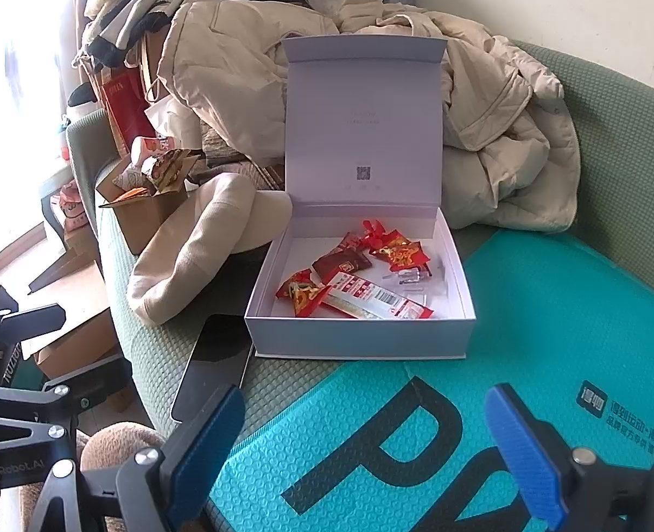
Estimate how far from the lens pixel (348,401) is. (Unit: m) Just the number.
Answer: 0.30
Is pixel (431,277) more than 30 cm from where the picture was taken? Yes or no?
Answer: Yes.
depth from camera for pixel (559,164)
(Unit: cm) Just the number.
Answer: 47
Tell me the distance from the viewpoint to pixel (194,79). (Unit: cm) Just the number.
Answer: 39
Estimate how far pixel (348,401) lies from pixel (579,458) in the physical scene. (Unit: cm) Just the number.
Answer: 26
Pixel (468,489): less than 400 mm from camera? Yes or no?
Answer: Yes.
